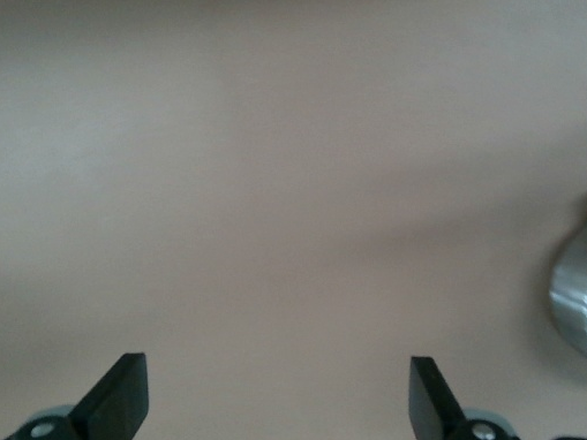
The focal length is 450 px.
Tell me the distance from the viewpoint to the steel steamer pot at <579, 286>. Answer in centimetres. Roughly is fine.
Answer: Approximately 53 cm.
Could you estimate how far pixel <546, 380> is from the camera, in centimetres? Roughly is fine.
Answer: Its depth is about 62 cm.
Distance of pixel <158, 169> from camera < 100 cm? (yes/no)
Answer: yes
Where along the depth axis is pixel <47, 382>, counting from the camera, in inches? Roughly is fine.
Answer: About 24 in.
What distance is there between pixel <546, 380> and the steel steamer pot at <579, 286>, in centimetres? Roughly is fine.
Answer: approx 17 cm
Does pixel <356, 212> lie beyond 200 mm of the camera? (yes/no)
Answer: yes
